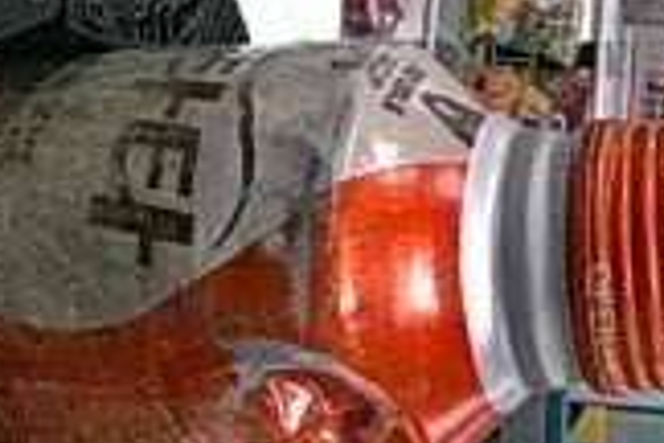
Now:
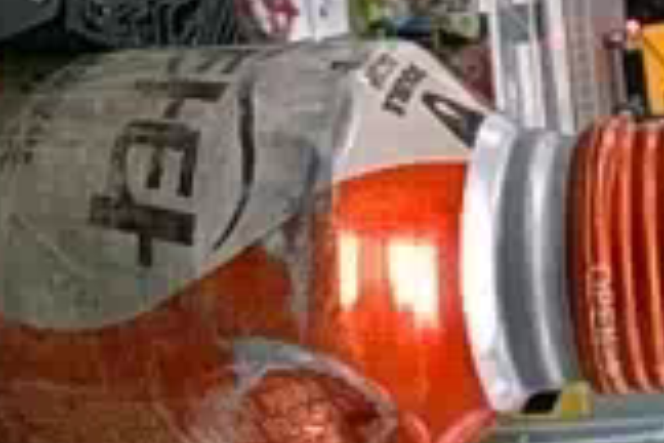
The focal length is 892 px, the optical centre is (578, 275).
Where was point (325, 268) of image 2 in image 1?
moved
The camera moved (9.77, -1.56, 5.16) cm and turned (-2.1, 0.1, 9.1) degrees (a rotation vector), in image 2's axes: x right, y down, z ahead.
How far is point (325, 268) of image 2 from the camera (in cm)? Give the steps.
Match in image 1: it moved, so can't triangulate
Depth by eye ≈ 11.0 cm
